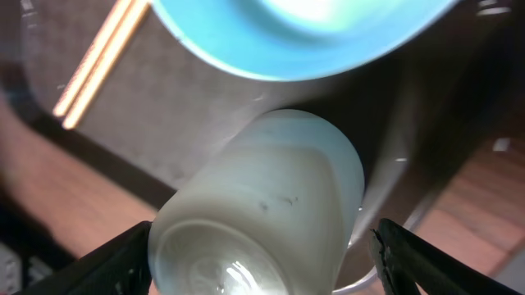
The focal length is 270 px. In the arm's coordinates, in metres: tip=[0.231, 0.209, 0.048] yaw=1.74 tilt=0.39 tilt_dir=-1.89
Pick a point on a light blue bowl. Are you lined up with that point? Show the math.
Light blue bowl: at (257, 44)
Where the gripper would land: (259, 244)
Error right in the image ≈ -0.016 m
Error up in the image ≈ 0.072 m
Image right, in the arm's axes = (cos(yaw), sin(yaw)) = (cos(1.74), sin(1.74)) = (-0.168, 0.986)
Image up, in the arm's axes = (-sin(yaw), cos(yaw)) = (-0.986, -0.168)
Move = error right · image right + error up · image up = -0.016 · (-0.168, 0.986) + 0.072 · (-0.986, -0.168) = (-0.068, -0.028) m
New position = tip + move = (0.231, 0.209) + (-0.068, -0.028) = (0.163, 0.181) m
Distance to move = √((-0.068)² + (-0.028)²) = 0.074 m
Lined up (within 0.02 m)? 0.074 ≥ 0.02, so no
